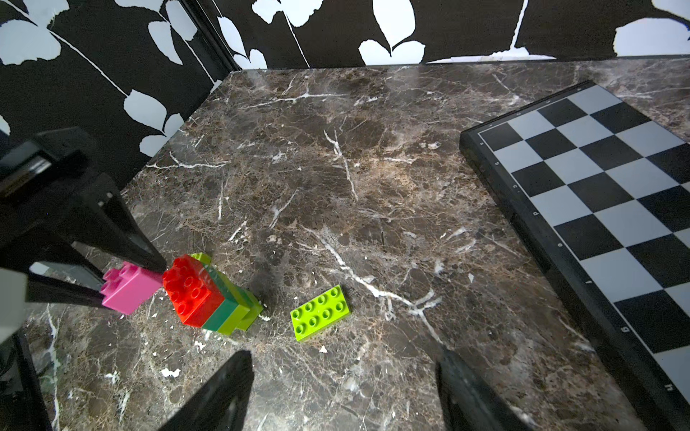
vertical distance from gripper axis to the black-and-grey checkered board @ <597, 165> (gripper frame) in cm? Spell it out.

Up three centimetres.

Camera view: the red building block @ <195, 295> left or right of the gripper?

Left.

What advance is still needed to bring the fingertips level with the red building block @ <195, 295> in cm? Spell it out.

Ten centimetres.

In this image, is the pink brick less than 10 centimetres from the tips of the fingers?

No.

Still short of the black-and-grey checkered board after the jaws advance 20 centimetres straight ahead?

No.

Where's the black-and-grey checkered board relative to the claw, left or right?

Right.

